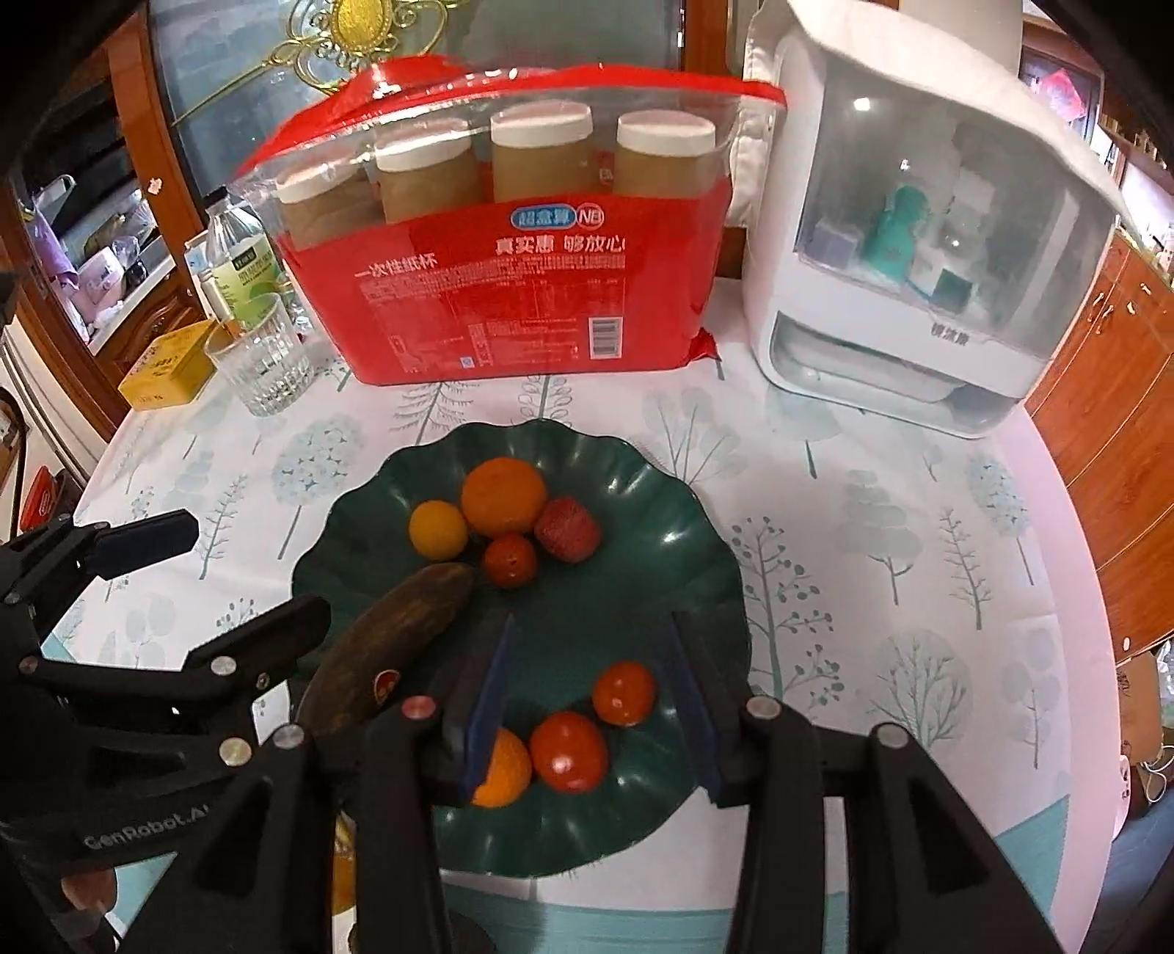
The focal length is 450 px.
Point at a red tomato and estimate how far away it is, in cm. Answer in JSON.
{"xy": [508, 561], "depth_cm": 21.3}
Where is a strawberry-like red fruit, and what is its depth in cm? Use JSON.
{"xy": [567, 540], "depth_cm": 21.8}
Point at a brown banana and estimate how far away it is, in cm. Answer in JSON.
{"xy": [397, 632], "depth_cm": 18.7}
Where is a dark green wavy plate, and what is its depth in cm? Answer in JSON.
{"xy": [661, 514], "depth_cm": 23.7}
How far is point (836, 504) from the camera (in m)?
0.258
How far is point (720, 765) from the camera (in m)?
0.067
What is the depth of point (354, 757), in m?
0.067
